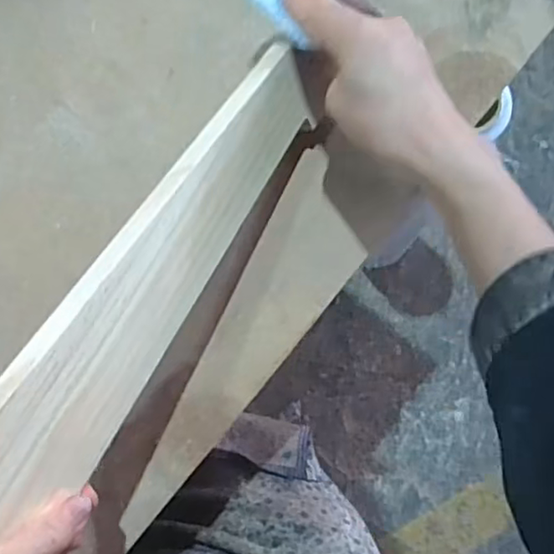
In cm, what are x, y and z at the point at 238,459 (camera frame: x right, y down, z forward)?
(-3.1, 14.8, 48.8)

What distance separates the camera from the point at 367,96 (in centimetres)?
32.1

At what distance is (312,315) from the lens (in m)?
0.39

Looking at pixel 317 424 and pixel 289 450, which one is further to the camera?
pixel 317 424

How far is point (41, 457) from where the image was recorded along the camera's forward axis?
26.5 cm

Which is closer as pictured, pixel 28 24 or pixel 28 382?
pixel 28 382

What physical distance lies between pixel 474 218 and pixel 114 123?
0.24 m

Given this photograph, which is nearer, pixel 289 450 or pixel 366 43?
pixel 366 43

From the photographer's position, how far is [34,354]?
0.26 m

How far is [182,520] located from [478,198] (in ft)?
1.05

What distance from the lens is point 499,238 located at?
29.5 centimetres

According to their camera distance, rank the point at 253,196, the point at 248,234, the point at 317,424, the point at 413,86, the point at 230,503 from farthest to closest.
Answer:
the point at 317,424 → the point at 230,503 → the point at 248,234 → the point at 253,196 → the point at 413,86

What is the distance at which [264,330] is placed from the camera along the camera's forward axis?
0.38 m

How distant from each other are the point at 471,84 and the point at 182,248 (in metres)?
0.24

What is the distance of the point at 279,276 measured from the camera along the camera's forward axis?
0.39 metres

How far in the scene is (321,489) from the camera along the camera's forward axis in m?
0.51

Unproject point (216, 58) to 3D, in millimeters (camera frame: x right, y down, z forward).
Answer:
(-42, -147, 425)

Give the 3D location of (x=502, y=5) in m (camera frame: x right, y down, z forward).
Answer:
(0.158, -0.190, 0.461)

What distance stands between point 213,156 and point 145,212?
5.2cm

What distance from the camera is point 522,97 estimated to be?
127.6 centimetres

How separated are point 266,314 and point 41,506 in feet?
0.58

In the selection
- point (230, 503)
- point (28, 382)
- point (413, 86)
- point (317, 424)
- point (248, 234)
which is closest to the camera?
point (28, 382)

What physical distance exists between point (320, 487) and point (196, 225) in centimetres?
28.9
